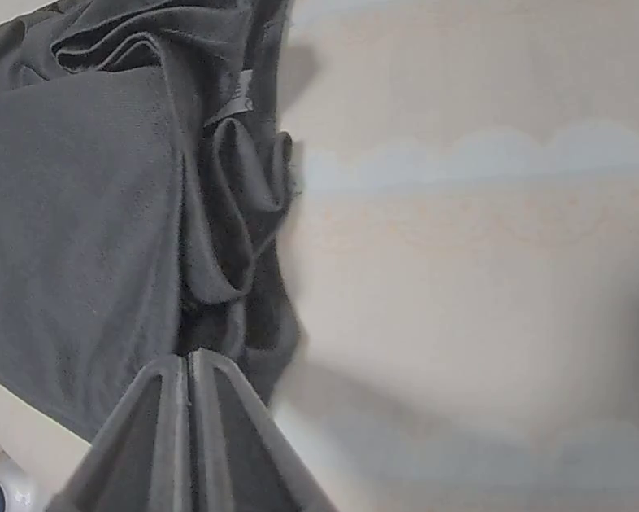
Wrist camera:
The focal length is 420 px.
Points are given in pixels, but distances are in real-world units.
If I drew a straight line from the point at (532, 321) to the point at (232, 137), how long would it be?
It comes to 10 cm.
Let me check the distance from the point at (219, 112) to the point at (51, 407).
Close to 12 cm.
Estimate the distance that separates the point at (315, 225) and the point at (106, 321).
They're about 7 cm apart.
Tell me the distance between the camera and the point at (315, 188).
About 14 cm from the camera.
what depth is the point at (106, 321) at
Roughly 12 cm.
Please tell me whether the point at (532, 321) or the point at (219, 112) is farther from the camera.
The point at (219, 112) is further.
